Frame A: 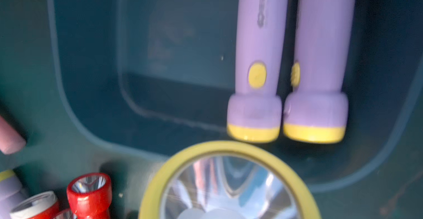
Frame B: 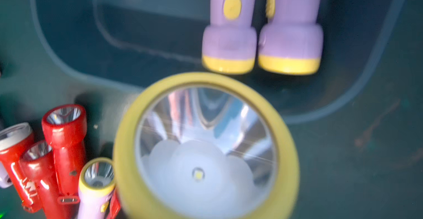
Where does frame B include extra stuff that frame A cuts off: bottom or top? bottom
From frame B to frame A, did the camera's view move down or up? up
